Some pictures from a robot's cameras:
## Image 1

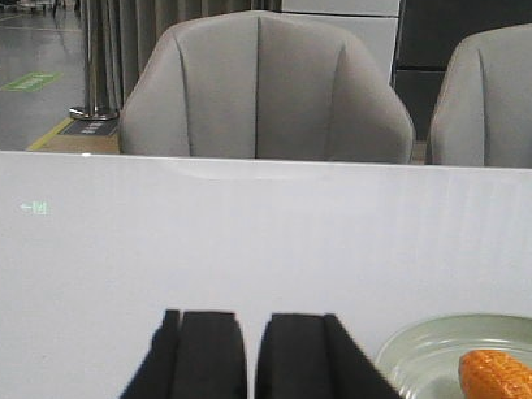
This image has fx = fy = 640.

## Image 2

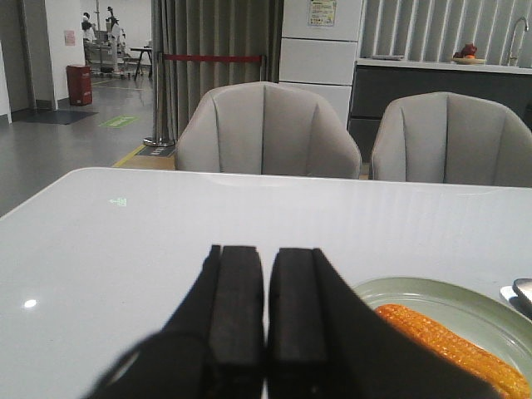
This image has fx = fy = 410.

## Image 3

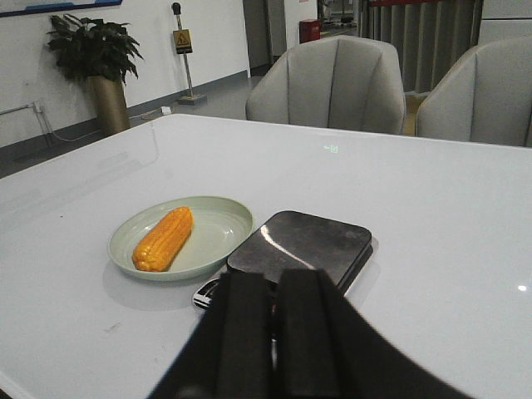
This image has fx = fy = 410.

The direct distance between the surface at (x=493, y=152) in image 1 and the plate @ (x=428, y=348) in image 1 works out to 31.2 in.
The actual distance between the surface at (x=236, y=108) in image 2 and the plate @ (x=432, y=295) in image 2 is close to 31.1 in.
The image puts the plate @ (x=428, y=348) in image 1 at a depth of 17.1 in.
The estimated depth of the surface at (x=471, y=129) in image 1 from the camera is 43.7 in.
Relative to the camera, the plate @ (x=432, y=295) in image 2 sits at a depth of 17.8 in.
